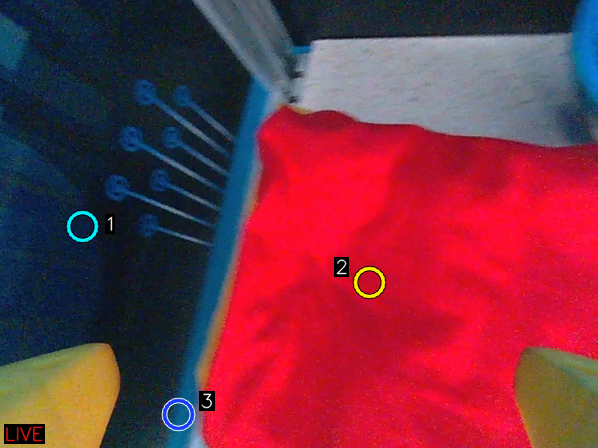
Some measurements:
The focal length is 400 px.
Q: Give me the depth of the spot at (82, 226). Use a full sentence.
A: The z-distance from the camera to the spot at (82, 226) is 0.265 m.
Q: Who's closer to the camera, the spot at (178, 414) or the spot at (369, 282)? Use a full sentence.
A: From the camera's viewpoint, the closer of the spot at (178, 414) and the spot at (369, 282) is the spot at (369, 282).
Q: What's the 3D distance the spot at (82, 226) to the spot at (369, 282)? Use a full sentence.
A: From the spot at (82, 226) to the spot at (369, 282) it is 0.190 m.
